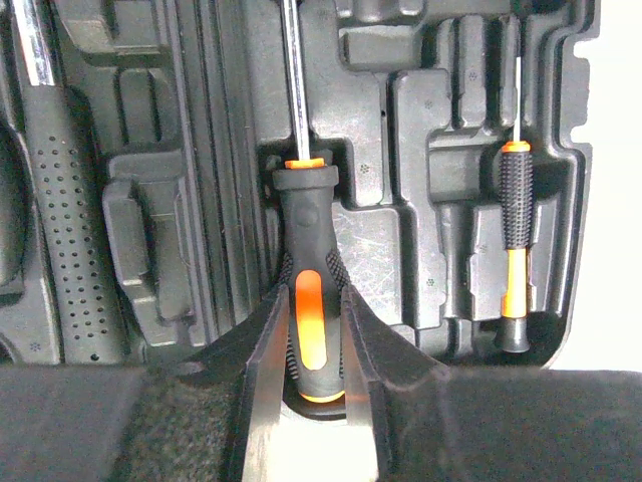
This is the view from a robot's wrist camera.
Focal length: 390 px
In camera coordinates, the open black tool case at (401,231) has a depth of 162 mm.
The depth of the screwdriver at (304,231) is 141 mm.
The real-world distance between the screwdriver at (304,231) and the thin driver at (514,236) is approximately 95 mm.
For the thin driver at (514,236) versus the point at (225,277), closer to the camera is the point at (225,277).
Measured from the camera, the point at (432,299) is 167 mm away.
